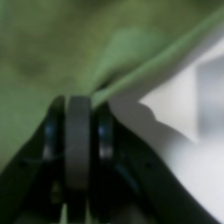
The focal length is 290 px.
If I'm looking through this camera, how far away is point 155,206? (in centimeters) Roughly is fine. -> The camera sees point 155,206 at a depth of 7 cm.
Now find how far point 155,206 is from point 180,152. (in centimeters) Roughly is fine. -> Straight-line distance, point 180,152 to point 155,206: 9 cm.
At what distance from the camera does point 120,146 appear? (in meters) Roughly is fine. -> From where the picture was taken, point 120,146 is about 0.09 m away.
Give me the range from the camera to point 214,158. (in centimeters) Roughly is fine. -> Seen from the camera, point 214,158 lies at a depth of 15 cm.
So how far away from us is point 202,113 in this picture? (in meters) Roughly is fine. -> Relative to the camera, point 202,113 sits at a depth of 0.15 m.
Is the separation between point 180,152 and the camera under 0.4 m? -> yes
